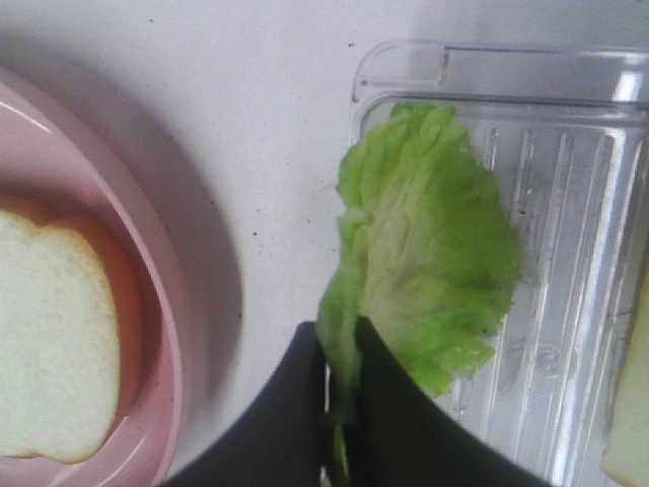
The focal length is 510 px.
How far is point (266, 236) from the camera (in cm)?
18.6
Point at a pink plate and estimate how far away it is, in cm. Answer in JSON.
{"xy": [53, 157], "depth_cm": 18.4}
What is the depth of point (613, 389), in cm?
17.3
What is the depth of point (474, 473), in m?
0.062
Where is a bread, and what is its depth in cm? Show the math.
Location: (71, 314)
Opposite edges: (70, 216), (70, 462)
Span in pixels = 462 − 216 = 246 px
Physical span ≈ 9.4 cm
Depth = focal length × physical span / span in pixels = 510 × 9.4 / 246 = 19.5 cm
